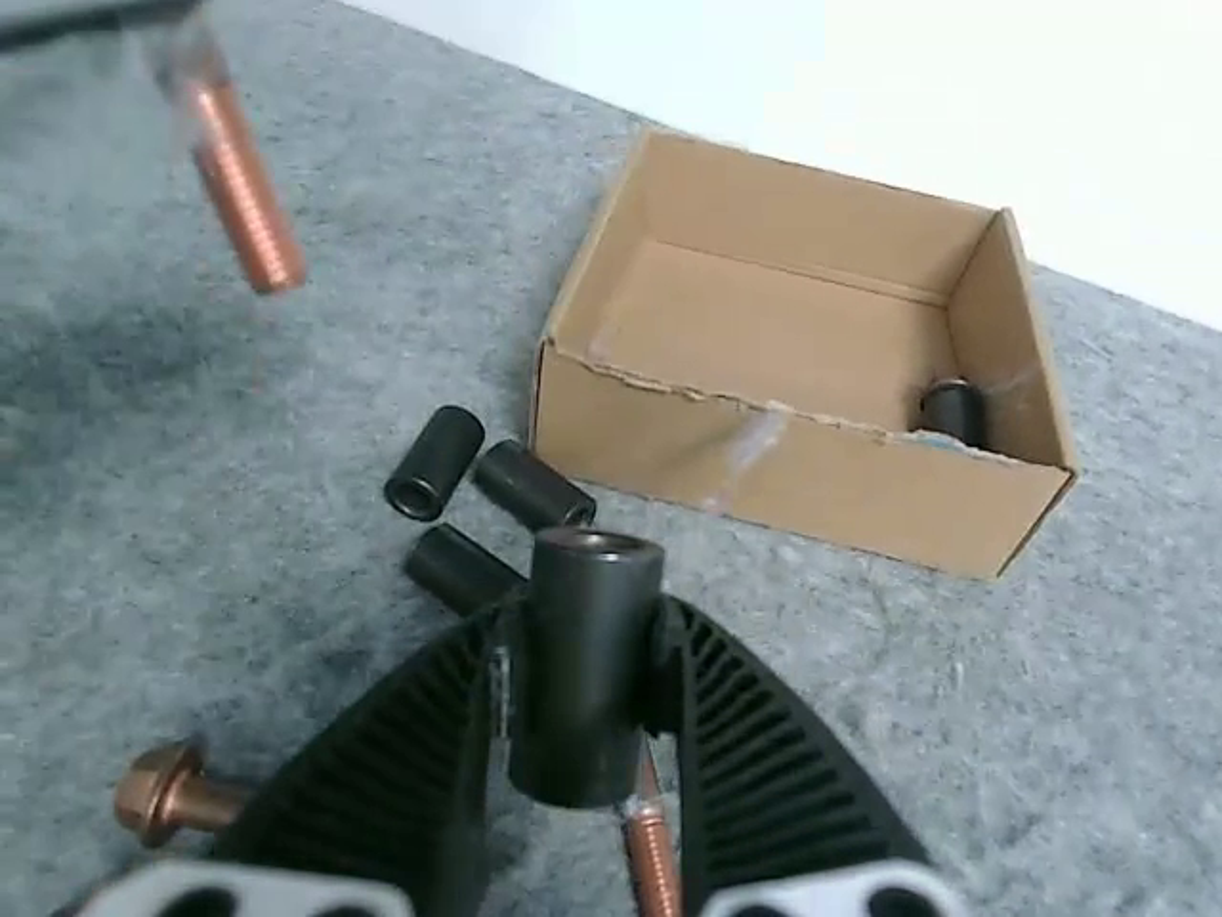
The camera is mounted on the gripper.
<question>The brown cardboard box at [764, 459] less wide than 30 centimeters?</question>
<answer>yes</answer>
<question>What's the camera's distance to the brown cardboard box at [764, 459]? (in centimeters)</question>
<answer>24.8 centimeters</answer>
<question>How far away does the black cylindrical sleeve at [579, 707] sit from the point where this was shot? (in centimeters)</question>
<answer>11.7 centimeters</answer>
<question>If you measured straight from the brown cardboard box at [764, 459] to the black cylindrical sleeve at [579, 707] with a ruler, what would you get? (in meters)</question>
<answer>0.143 meters</answer>
